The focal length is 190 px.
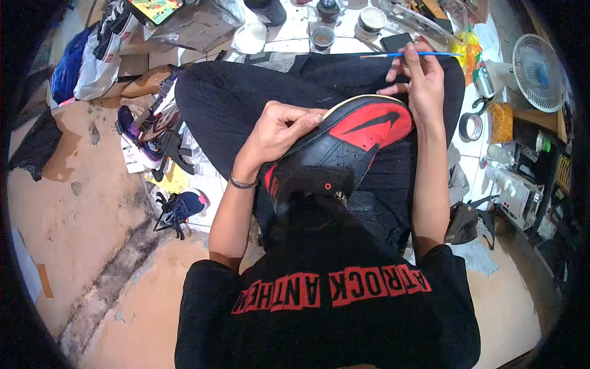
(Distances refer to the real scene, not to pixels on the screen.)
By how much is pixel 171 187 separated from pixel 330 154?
656mm

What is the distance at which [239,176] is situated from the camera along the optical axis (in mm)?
286

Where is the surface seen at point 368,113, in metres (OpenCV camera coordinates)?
(0.105, -0.099, 0.248)

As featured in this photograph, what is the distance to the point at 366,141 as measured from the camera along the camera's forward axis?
256 mm

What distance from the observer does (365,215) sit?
287mm

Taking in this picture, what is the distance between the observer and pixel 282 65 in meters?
0.380

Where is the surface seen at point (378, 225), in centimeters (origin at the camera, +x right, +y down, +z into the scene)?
(14.0, 7.6, 29.6)

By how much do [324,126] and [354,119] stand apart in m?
0.046

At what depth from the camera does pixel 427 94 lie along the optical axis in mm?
196

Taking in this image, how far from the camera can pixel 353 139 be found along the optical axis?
0.256m

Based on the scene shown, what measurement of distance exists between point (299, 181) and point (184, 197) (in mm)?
510

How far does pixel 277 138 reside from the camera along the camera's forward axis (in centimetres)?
24.9

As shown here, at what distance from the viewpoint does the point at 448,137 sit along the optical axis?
0.928 feet

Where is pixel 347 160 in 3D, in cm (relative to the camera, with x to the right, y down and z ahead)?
(7.1, -2.9, 25.6)

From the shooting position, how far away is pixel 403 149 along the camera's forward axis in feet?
0.993

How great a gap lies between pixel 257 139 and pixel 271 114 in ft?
0.138
